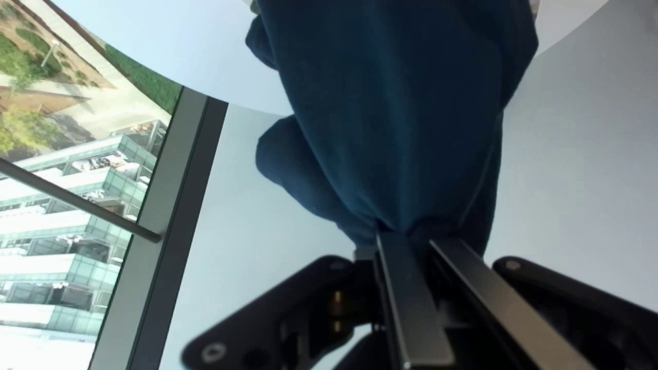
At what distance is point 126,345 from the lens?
127.5 cm

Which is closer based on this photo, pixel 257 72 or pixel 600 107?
pixel 257 72

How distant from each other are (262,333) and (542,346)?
0.196ft

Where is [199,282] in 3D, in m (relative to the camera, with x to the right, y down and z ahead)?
(-0.447, 0.325, 1.282)

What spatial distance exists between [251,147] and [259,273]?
1.685 feet

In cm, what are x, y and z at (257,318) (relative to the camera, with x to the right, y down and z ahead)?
(-1.8, 3.2, 9.3)

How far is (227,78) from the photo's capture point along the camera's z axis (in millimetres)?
805

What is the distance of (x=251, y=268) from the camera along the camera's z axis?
1232 millimetres

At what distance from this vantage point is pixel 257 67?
29.72 inches

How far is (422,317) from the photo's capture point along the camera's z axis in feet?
0.29

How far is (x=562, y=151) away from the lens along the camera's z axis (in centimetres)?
101.5

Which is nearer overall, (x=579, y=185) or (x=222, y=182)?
(x=579, y=185)

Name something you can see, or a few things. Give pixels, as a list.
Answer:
- cloth [396,118]

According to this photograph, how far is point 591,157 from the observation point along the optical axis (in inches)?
38.61

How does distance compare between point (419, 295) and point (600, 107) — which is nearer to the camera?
point (419, 295)

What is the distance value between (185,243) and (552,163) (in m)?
1.22

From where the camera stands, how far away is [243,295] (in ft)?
3.93

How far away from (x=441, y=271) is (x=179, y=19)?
0.70 meters
